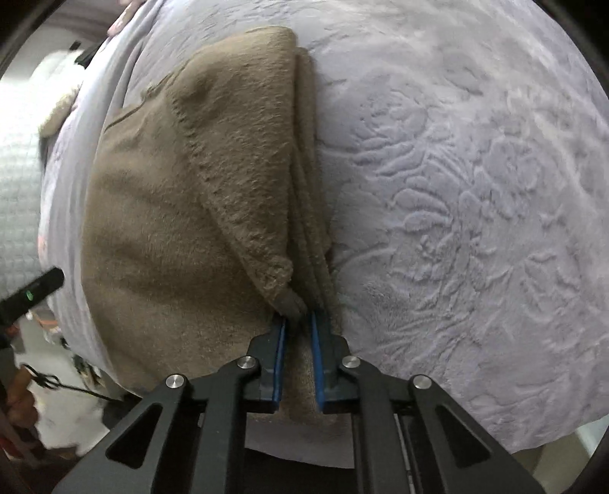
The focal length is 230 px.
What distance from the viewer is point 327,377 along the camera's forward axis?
2.75 inches

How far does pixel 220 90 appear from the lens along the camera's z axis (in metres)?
0.097

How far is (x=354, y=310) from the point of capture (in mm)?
111

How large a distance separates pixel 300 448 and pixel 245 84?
0.229 metres

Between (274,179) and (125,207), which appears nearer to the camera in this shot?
(274,179)

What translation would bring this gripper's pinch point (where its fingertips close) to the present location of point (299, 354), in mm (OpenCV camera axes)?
(-2, 9, -26)

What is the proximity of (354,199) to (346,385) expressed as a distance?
3.24 inches

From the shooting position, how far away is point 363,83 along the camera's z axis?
0.341 ft

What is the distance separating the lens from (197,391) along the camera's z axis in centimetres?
6.3

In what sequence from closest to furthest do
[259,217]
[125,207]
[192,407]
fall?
[192,407], [259,217], [125,207]

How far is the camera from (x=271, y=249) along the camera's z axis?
0.092 metres

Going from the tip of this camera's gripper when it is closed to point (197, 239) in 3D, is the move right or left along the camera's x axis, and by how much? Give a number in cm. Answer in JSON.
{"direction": "left", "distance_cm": 5.0}

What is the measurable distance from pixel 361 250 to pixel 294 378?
0.069 m

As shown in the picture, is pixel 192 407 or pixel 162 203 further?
pixel 162 203

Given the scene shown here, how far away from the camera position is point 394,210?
0.337ft

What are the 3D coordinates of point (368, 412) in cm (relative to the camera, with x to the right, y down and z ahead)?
(1.8, 4.2, 5.2)

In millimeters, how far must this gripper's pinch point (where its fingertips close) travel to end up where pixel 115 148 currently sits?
207

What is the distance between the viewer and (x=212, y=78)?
98 millimetres

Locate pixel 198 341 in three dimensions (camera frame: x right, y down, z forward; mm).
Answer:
(-52, 42, 106)

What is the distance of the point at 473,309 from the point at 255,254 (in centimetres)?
10.6

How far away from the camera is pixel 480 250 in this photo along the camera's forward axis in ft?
0.287

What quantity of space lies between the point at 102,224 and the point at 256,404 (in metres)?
0.154

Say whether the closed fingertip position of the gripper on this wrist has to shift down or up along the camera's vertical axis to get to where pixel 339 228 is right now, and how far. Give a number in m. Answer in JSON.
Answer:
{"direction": "up", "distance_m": 0.051}

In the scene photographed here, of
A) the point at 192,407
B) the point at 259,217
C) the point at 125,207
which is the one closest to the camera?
the point at 192,407

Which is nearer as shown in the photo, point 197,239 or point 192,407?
point 192,407

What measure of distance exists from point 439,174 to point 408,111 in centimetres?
3.9

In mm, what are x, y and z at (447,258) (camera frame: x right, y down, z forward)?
(68, 0, 94)
